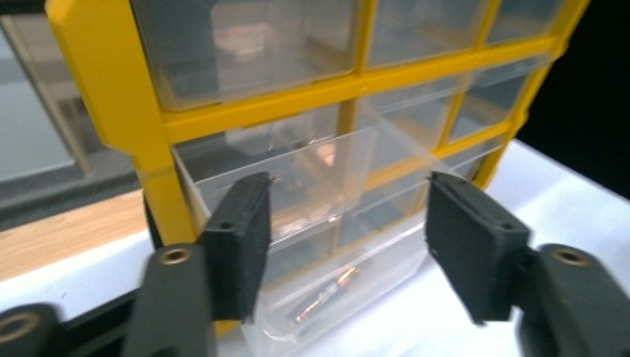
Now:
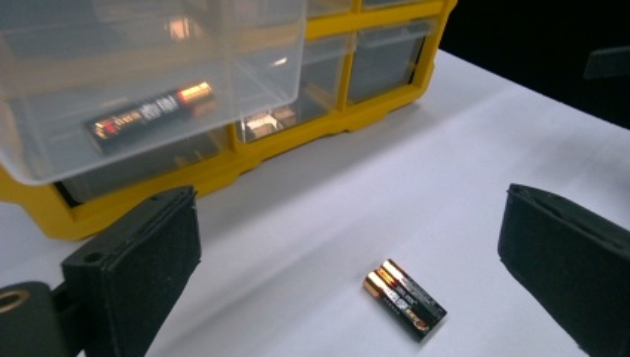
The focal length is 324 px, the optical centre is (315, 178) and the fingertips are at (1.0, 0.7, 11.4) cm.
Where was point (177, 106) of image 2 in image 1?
[337, 288]
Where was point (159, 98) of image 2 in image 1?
[327, 286]
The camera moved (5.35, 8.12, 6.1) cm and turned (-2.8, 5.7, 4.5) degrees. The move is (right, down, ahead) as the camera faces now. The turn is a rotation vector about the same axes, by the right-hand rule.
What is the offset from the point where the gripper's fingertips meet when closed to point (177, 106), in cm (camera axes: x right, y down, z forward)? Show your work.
Same point in image 1: (337, 288)
Lens distortion: small
Corrected for the turn = (337, 288) rotated by (2.8, -5.7, -4.5) degrees = (312, 270)
Shift in y = 270 - 106 = 164 px
Pixels from centre = 270 - 178 = 92 px
Depth = (focal length * move down - pixels from centre * move ahead) / shift = (324 * 8.12 - 92 * 6.1) / 164 = (2630.88 - 561.2) / 164 = 2069.68 / 164 = 12.6 cm
Right of the camera = (x - centre x) * depth / focal length = (177 - 315) * 12.6 / 324 = -5.4 cm
Down from the camera = (y - centre y) * depth / focal length = (106 - 178) * 12.6 / 324 = -2.8 cm
From the fingertips = (right, down, depth) - fingertips = (-5.4, -2.8, 12.6) - (1.0, 0.7, 11.4) = (-6.4, -3.5, 1.2) cm
If I closed now, would that point be between the fingertips? no
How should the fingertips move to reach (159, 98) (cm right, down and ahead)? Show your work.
Same point in image 1: (327, 286)
Lens distortion: small
Corrected for the turn = (327, 286) rotated by (2.8, -5.7, -4.5) degrees = (303, 269)
Shift in y = 269 - 98 = 171 px
Pixels from centre = 269 - 178 = 91 px
Depth = (focal length * move down - pixels from centre * move ahead) / shift = (324 * 8.12 - 91 * 6.1) / 171 = (2630.88 - 555.1) / 171 = 2075.78 / 171 = 12.1 cm
Right of the camera = (x - centre x) * depth / focal length = (159 - 315) * 12.1 / 324 = -5.8 cm
Down from the camera = (y - centre y) * depth / focal length = (98 - 178) * 12.1 / 324 = -3.0 cm
From the fingertips = (right, down, depth) - fingertips = (-5.8, -3.0, 12.1) - (1.0, 0.7, 11.4) = (-6.8, -3.7, 0.7) cm
If I closed now, would that point be between the fingertips? no
